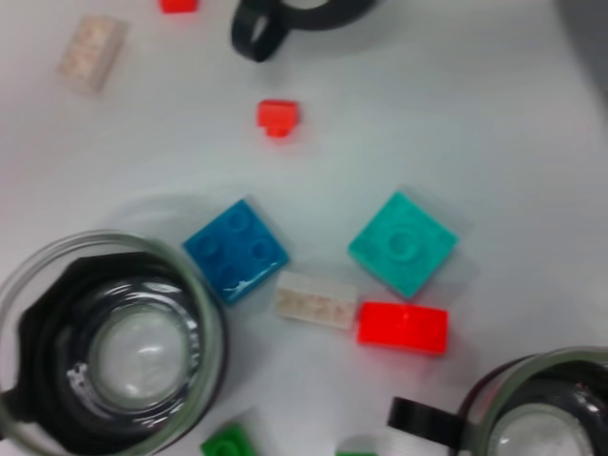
<question>How far off is the red block at (404, 327) from whoever took this picture, in cm?</question>
<answer>21.8</answer>
<question>How wide is the white block at (305, 298) where the fingers would close on it, in cm?</question>
<answer>1.7</answer>
<question>How wide is the red block at (404, 327), so I know how far to open the claw, in cm?</question>
<answer>1.6</answer>
<question>The red block at (404, 327) length, in cm?</question>
<answer>3.3</answer>
